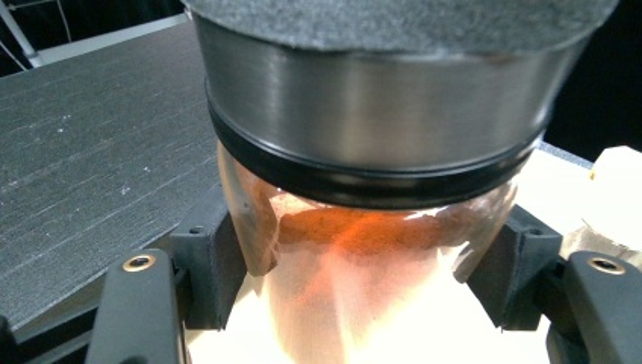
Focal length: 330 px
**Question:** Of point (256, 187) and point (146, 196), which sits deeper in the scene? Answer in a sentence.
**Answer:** Between point (146, 196) and point (256, 187), the one that lies farther from the camera is point (146, 196).

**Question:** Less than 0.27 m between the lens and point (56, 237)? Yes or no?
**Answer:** Yes

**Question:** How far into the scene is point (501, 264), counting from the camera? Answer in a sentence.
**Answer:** Point (501, 264) is at a depth of 0.078 m.

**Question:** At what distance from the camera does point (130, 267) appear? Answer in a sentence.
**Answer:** The depth at point (130, 267) is 0.067 m.

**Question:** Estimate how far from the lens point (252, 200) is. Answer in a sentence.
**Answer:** The camera sees point (252, 200) at a depth of 0.061 m.

